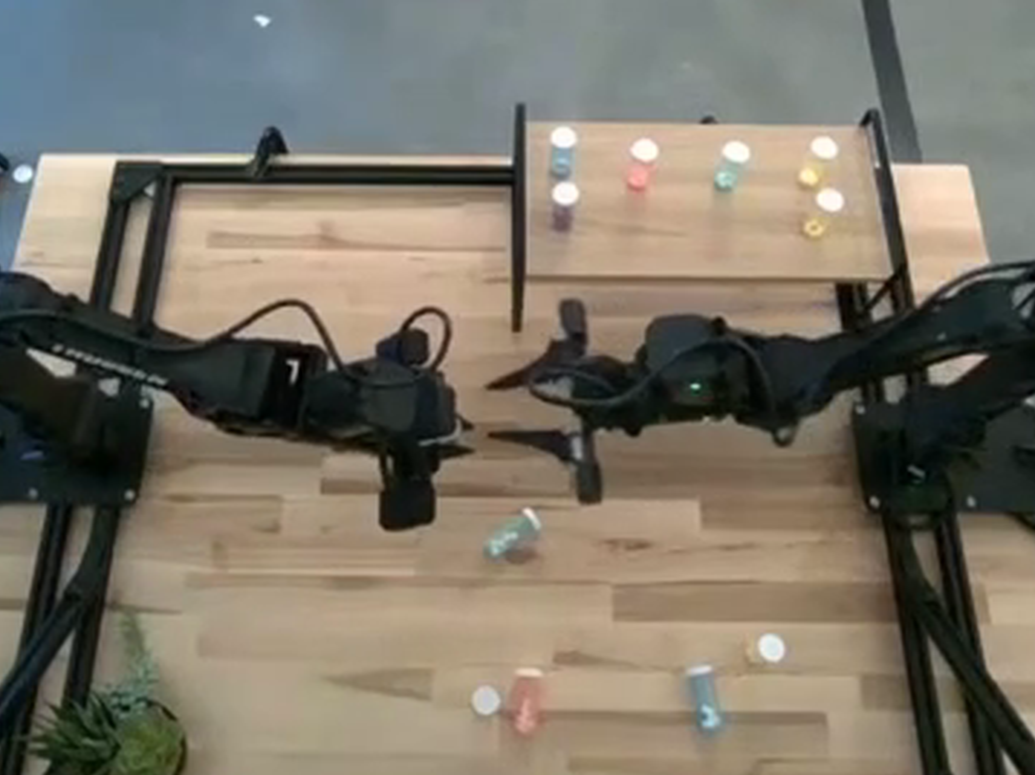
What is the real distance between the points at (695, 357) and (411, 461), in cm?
28.6
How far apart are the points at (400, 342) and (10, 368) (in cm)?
34.1
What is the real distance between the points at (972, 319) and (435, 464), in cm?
46.6
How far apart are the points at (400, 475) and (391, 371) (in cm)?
14.2
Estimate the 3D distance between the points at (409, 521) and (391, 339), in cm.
17.8
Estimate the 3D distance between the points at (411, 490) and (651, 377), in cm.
23.7
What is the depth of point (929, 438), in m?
0.886
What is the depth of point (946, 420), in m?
0.879
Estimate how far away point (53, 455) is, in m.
0.901
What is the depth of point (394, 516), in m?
0.840
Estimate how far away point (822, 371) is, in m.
0.761
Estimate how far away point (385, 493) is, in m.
0.856
